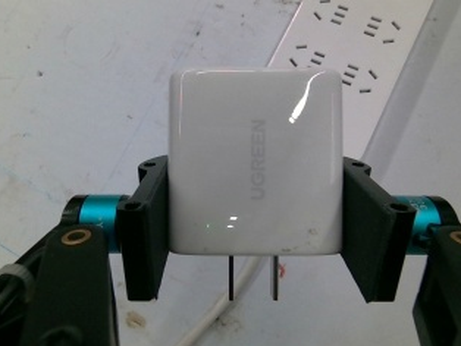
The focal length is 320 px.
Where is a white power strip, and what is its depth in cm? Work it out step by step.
Pixel: (348, 35)
Endpoints: (287, 31), (395, 80)
Size in the image = √((395 - 287)² + (80 - 31)²) = 119 px
Physical size ≈ 8.4 cm
Depth = focal length × physical size / size in the image = 320 × 8.4 / 119 = 22.6 cm
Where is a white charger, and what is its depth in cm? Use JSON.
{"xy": [254, 157], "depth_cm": 7.4}
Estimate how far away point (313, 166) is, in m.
0.07
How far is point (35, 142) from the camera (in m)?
0.28
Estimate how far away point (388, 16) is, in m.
0.23
